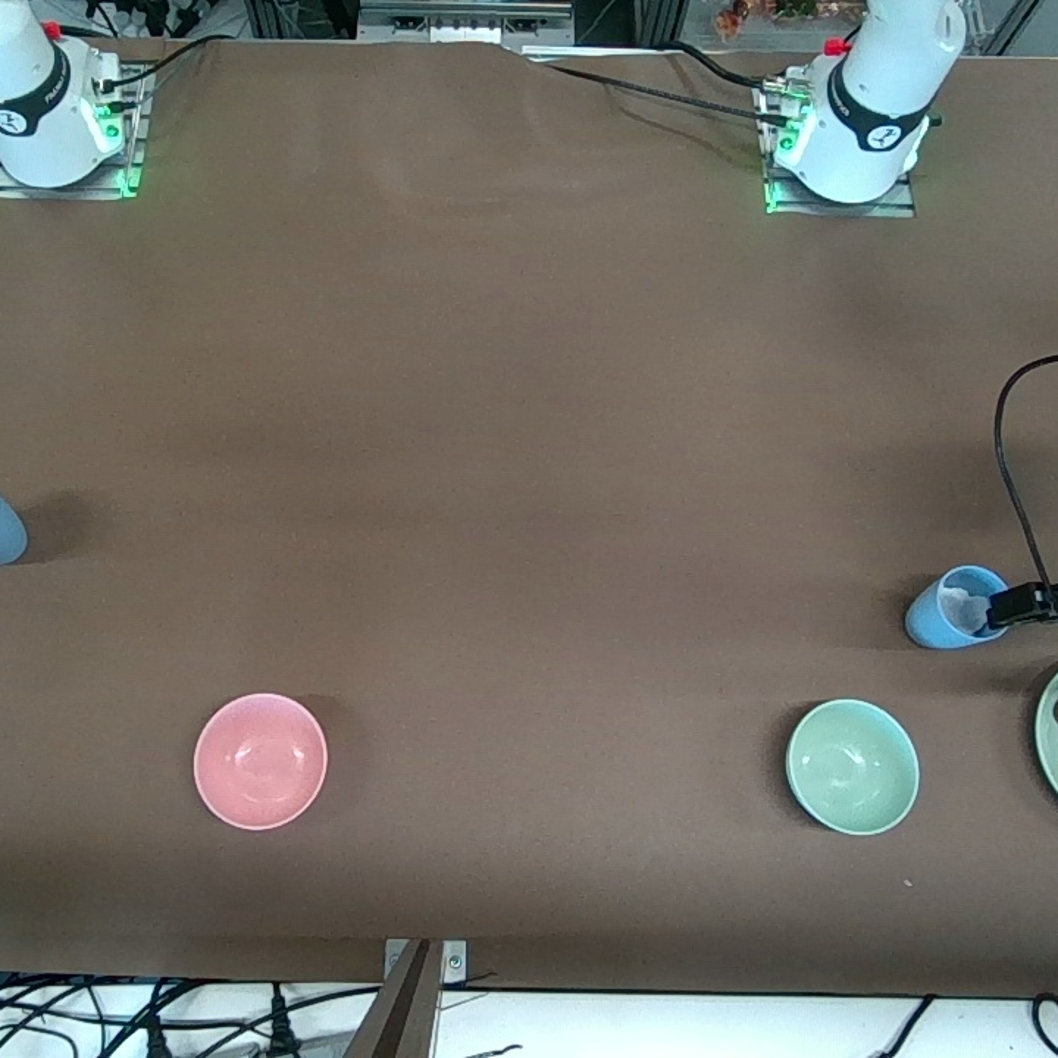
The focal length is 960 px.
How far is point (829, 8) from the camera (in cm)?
219.9
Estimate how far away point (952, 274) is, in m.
1.21
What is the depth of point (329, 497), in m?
1.12
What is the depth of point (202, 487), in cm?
112.3
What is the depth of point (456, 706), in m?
1.04
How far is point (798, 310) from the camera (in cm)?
119.3
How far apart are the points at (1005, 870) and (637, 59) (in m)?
1.10
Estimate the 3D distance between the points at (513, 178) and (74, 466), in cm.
65.8
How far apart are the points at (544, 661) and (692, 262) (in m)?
0.55
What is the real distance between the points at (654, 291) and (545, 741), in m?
0.58
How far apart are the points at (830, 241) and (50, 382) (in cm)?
99.2
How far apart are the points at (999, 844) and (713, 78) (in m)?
1.01
